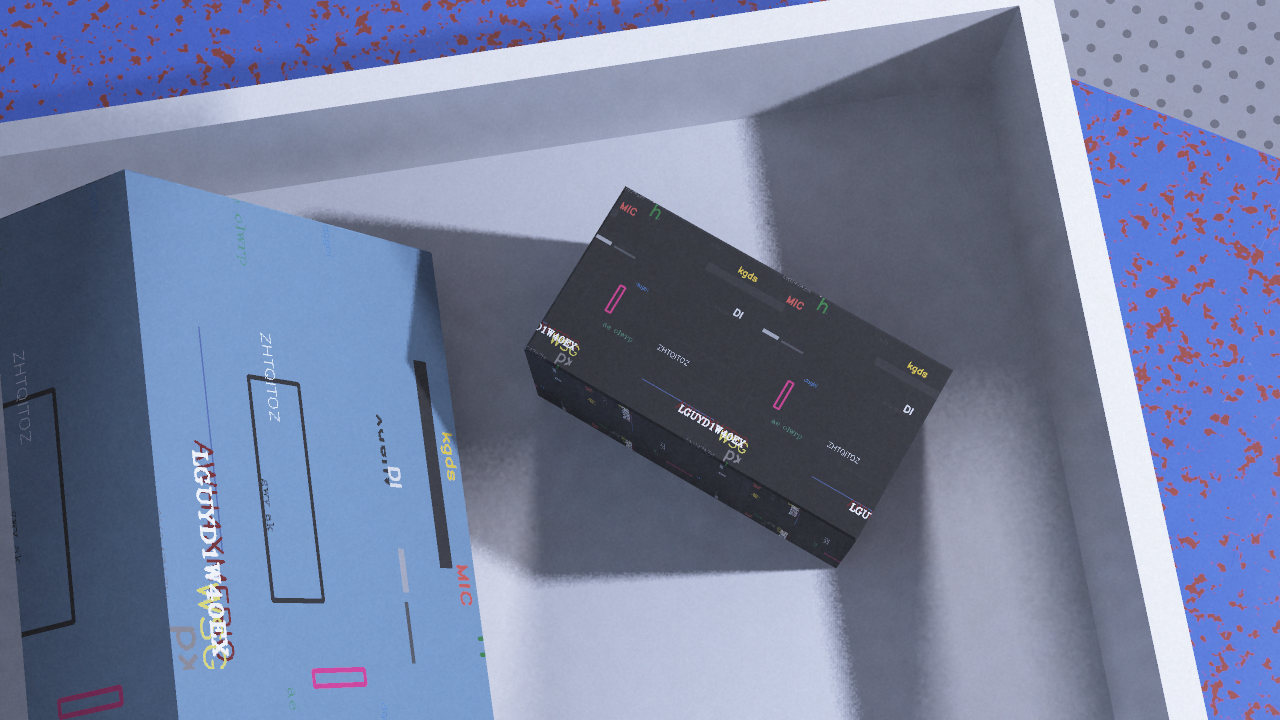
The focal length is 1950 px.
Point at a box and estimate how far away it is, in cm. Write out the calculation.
Position in the image: (733, 376)
Edge pixels: (566, 281), (895, 469)
Size in the image = sqrt((895 - 566)**2 + (469 - 281)**2) = 379 px
Physical size ~ 12.2 cm
Distance from the camera = focal length * physical size / size in the image = 1950 * 12.2 / 379 = 62.8 cm
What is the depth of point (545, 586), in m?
0.686
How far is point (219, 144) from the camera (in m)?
0.668
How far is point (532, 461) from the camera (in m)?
0.696
